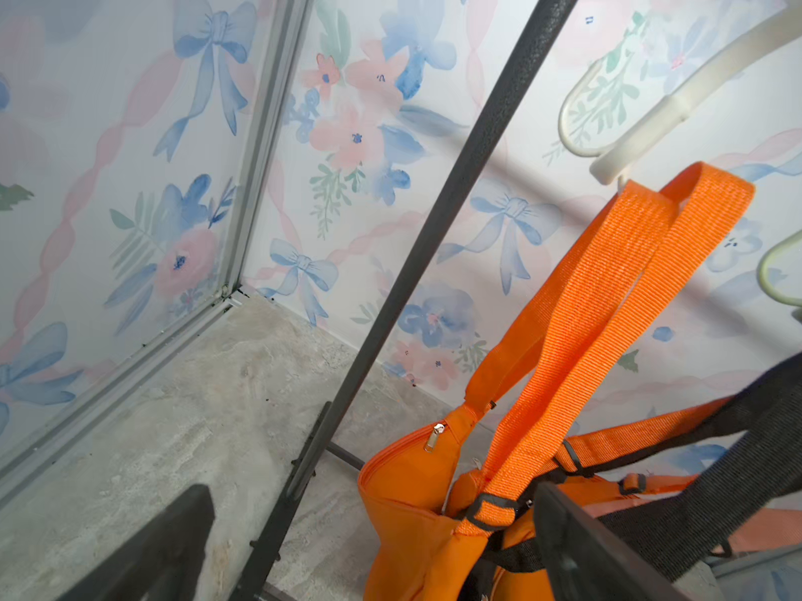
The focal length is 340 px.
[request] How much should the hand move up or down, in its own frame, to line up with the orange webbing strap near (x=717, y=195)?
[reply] up 2.3 in
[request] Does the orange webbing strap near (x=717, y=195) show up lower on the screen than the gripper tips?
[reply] no
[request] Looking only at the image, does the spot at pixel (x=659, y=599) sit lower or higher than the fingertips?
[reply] lower
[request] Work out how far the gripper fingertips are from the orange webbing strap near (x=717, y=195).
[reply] 8.3 in
